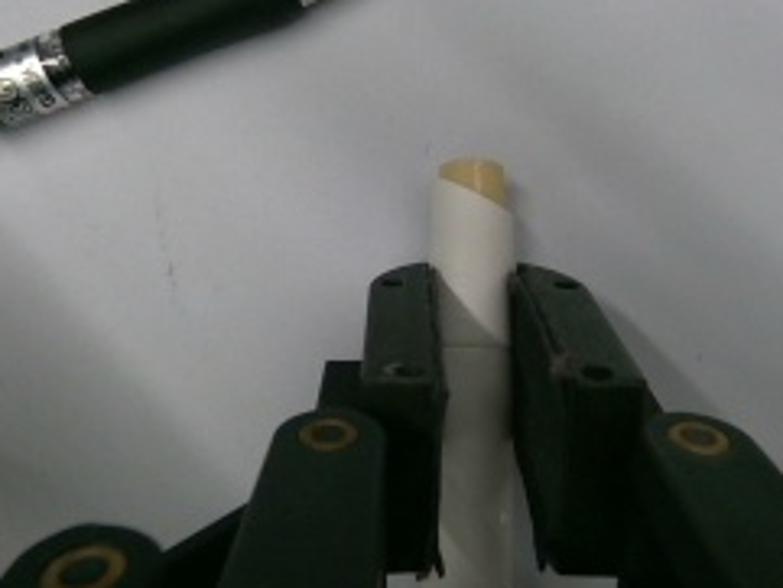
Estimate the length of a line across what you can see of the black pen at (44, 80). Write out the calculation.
Real span: about 1.2 cm
Edge pixels: (30, 40), (56, 113)
Span in the image = sqrt((56 - 30)^2 + (113 - 40)^2) = 77 px
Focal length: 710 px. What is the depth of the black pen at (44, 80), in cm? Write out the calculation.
Distance from the camera = focal length * real span / span in the image = 710 * 1.2 / 77 = 11.1 cm
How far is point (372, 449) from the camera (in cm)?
6.6
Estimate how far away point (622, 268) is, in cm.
11.3
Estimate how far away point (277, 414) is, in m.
0.111
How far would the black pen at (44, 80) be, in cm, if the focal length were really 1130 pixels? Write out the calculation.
Distance from the camera = focal length * real span / span in the image = 1130 * 1.2 / 77 = 17.6 cm
